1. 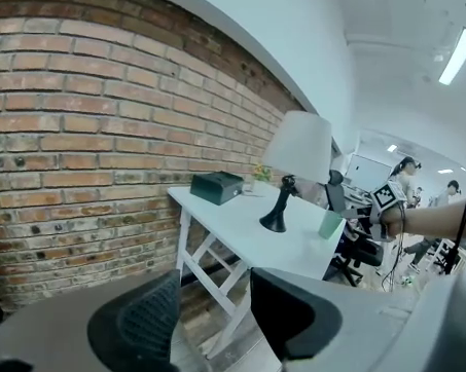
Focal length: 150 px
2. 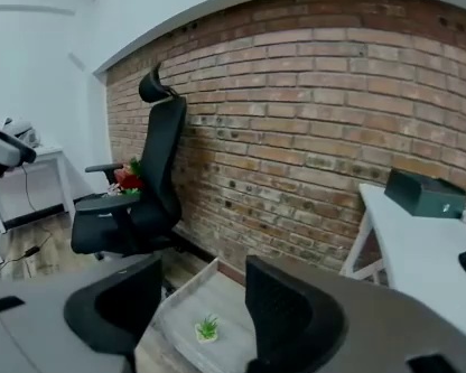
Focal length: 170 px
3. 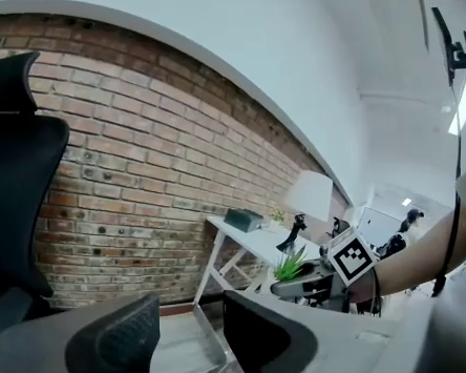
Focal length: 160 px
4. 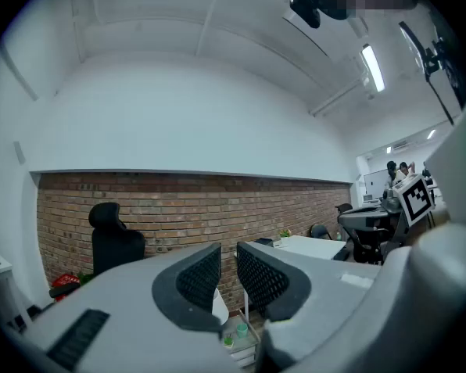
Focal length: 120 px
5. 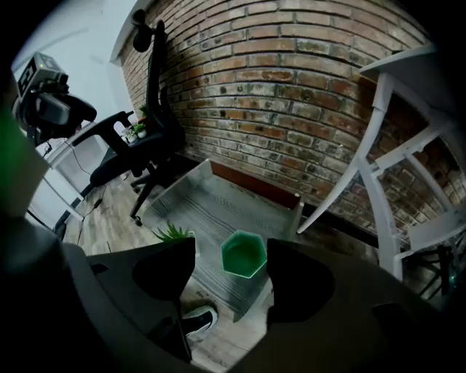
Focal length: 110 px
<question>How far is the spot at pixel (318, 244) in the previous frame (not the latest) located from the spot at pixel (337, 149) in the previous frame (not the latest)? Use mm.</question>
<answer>About 2592mm.</answer>
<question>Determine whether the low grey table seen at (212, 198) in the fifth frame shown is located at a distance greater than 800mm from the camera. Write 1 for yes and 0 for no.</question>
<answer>0</answer>
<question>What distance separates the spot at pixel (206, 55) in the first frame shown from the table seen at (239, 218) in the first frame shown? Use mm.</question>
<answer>About 666mm.</answer>
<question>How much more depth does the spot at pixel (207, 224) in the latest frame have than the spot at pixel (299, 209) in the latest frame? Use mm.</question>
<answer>About 55mm.</answer>
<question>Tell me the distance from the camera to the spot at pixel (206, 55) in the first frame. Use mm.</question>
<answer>About 532mm.</answer>
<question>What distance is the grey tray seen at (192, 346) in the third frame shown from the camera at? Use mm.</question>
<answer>About 415mm.</answer>
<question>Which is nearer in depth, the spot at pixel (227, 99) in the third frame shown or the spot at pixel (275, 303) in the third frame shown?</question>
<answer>The spot at pixel (275, 303) in the third frame shown.</answer>
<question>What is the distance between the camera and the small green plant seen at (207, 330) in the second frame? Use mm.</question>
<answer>About 383mm.</answer>
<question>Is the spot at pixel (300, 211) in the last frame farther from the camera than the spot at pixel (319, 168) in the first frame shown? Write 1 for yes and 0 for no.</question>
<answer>0</answer>
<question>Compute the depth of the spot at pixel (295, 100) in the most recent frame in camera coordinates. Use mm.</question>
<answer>About 308mm.</answer>
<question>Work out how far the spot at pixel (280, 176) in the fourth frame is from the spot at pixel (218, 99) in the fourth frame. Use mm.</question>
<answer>About 1042mm.</answer>
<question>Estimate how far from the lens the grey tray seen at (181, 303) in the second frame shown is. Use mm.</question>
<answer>About 503mm.</answer>
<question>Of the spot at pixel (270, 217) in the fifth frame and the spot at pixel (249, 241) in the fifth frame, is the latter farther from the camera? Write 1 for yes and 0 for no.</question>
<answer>0</answer>
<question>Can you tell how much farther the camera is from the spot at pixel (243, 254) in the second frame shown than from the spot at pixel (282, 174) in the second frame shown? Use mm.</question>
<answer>About 238mm.</answer>
